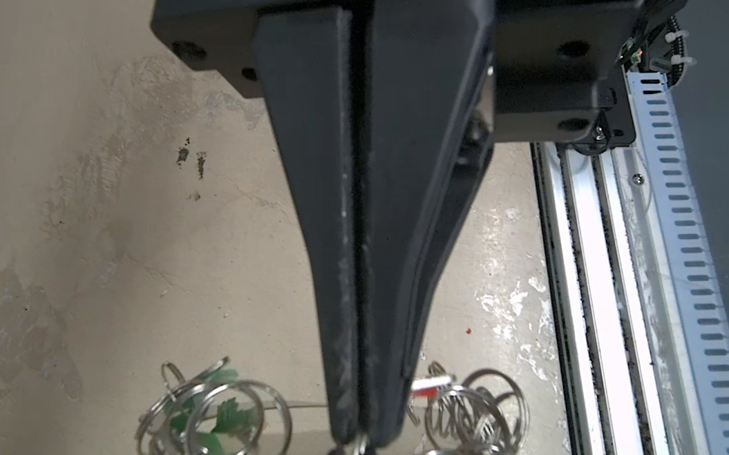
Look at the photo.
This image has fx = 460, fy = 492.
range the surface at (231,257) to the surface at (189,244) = 0.036 metres
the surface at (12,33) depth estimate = 0.417 metres
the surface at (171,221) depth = 0.382 metres
